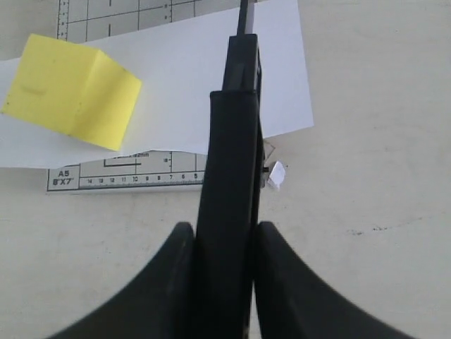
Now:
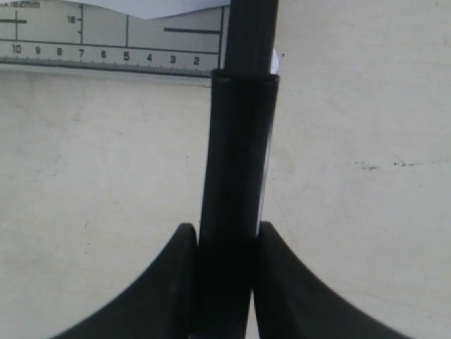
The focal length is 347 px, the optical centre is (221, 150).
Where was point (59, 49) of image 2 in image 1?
[158, 176]
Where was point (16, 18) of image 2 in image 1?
[135, 162]
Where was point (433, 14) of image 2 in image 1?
[374, 134]
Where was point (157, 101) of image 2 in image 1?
hidden
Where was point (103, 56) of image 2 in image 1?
[183, 177]
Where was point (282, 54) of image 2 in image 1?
[286, 166]
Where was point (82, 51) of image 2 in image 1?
[171, 176]
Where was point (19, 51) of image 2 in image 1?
[136, 179]
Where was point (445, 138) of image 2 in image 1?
[403, 208]
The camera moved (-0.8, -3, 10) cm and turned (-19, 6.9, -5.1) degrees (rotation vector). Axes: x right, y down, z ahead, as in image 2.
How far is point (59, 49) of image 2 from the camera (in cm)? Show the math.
In image 1: (158, 176)
Lens distortion: small
Corrected for the turn = (158, 176) rotated by (19, -6.9, 5.1) degrees = (113, 50)
Disparity in x = 113 − 59 = 54 px
Pixels from centre = 113 − 221 = -108 px
Depth = (focal length × move right − pixels from centre × move ahead) / disparity = (347 × (-0.8) − (-108) × 10) / 54 = (-277.6 − (-1080)) / 54 = 802.4 / 54 = 14.9 cm
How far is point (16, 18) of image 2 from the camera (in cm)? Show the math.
In image 1: (135, 162)
Lens distortion: small
Corrected for the turn = (135, 162) rotated by (19, -6.9, 5.1) degrees = (88, 31)
Disparity in x = 88 − 16 = 72 px
Pixels from centre = 88 − 221 = -133 px
Depth = (focal length × move right − pixels from centre × move ahead) / disparity = (347 × (-0.8) − (-133) × 10) / 72 = (-277.6 − (-1330)) / 72 = 1052.4 / 72 = 14.6 cm
